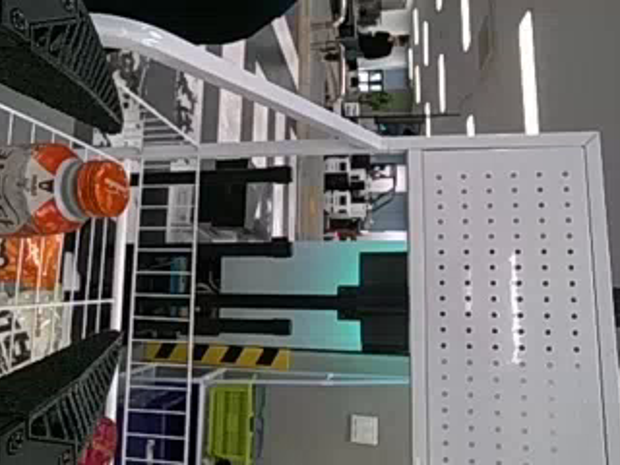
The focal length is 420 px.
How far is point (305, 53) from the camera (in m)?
6.401
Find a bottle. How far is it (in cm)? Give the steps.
Pixel: (20, 190)
Edge pixels: (30, 146), (34, 235)
Span in the image = √((34 - 30)² + (235 - 146)²) = 89 px
Actual span ≈ 5.7 cm
Distance = focal length × actual span / span in the image = 420 × 5.7 / 89 = 26.9 cm
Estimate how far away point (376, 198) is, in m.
7.136
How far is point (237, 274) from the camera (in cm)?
221.1
